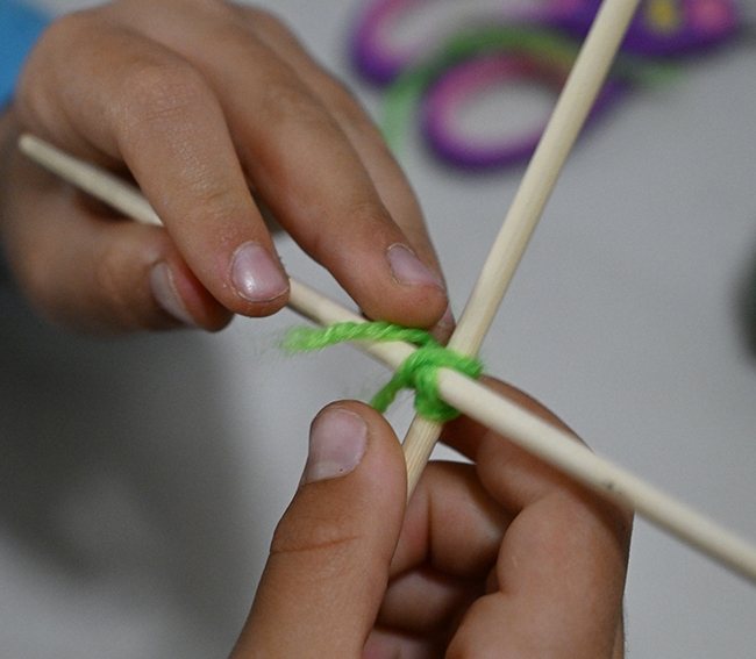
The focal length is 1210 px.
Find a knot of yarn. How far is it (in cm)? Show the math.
Position in the image: (406, 371)
Opposite edges: (292, 329), (478, 375)
Size in pixels = √((478 - 292)² + (375 - 329)²) = 192 px
Real size ≈ 2.8 cm
Depth = focal length × real size / size in pixels = 1210 × 2.8 / 192 = 17.6 cm
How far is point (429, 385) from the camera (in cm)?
17.3
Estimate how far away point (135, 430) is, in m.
0.26
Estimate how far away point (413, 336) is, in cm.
18.1
